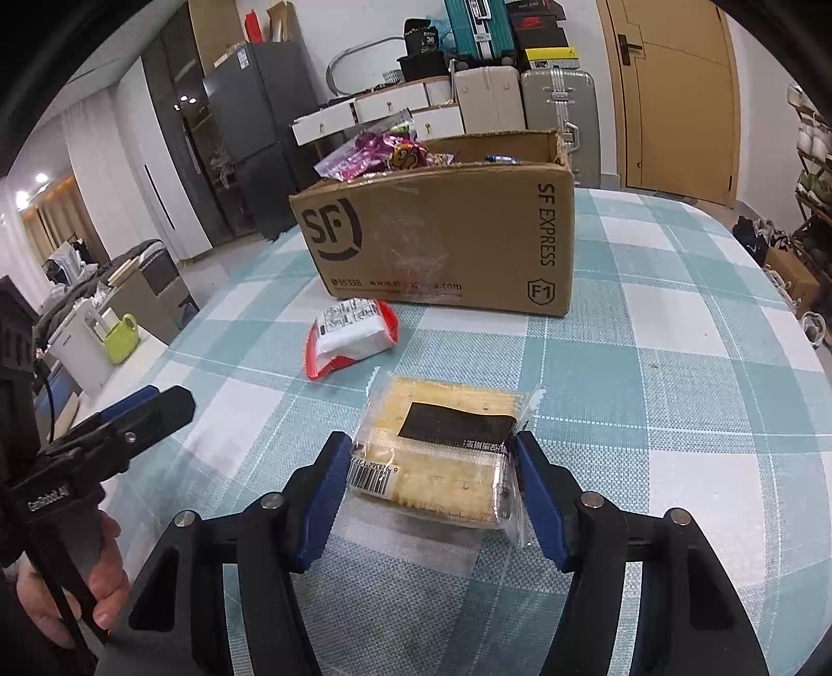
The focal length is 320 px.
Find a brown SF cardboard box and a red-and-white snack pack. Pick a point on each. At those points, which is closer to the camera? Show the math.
Brown SF cardboard box: at (475, 233), depth ≈ 19.7 cm
Red-and-white snack pack: at (353, 329), depth ≈ 21.9 cm
Comparison: 19.7 < 21.9
Closer to the camera: brown SF cardboard box
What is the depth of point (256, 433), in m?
0.205
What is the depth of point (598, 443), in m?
0.150
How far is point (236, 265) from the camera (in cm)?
206.0
